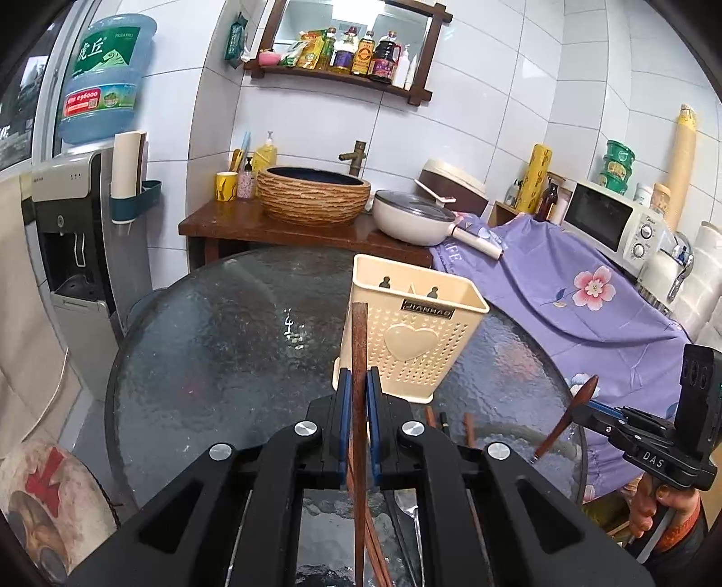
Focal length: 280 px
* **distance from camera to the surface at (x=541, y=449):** 0.198 m
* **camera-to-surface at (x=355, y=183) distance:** 0.965 m
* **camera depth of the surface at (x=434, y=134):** 1.033 m
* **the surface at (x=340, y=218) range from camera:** 0.821 m
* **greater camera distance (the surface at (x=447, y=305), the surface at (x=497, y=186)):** the surface at (x=497, y=186)
